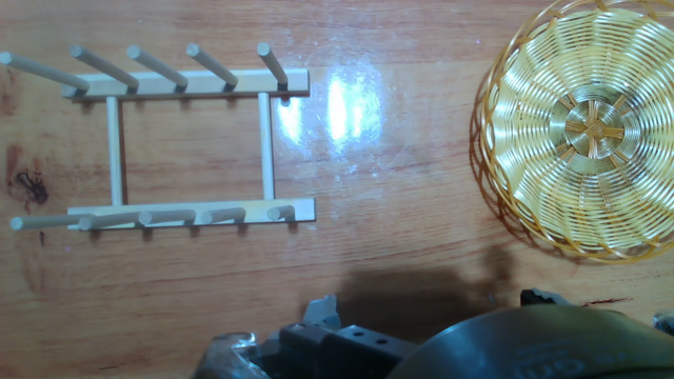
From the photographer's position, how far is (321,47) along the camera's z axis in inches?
16.56

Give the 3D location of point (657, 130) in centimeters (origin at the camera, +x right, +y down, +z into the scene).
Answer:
(26.6, -5.3, 40.6)

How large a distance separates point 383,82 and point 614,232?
0.232 m

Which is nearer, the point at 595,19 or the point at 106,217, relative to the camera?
the point at 106,217

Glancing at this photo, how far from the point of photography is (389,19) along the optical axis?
1.377ft

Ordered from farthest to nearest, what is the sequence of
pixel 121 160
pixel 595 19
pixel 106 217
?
pixel 121 160, pixel 595 19, pixel 106 217

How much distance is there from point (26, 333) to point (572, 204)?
49.5 cm

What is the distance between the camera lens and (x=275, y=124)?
1.387 feet

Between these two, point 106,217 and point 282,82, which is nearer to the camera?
point 106,217

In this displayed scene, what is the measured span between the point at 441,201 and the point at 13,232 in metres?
0.384

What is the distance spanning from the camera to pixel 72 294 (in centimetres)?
42.8

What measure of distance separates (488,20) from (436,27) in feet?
0.149

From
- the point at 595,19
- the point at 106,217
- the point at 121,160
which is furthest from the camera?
the point at 121,160

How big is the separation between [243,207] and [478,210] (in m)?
0.206

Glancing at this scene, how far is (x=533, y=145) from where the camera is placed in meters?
0.410

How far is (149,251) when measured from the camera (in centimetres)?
42.7

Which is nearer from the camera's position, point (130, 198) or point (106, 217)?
point (106, 217)

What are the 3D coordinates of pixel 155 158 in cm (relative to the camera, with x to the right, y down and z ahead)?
(-16.7, -3.0, 42.4)

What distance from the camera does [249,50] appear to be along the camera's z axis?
421 millimetres

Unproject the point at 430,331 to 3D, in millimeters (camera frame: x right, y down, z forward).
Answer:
(77, 124, 428)

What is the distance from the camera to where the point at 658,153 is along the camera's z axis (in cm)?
40.6

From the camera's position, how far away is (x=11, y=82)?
42.3cm

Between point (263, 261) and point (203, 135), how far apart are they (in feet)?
0.408
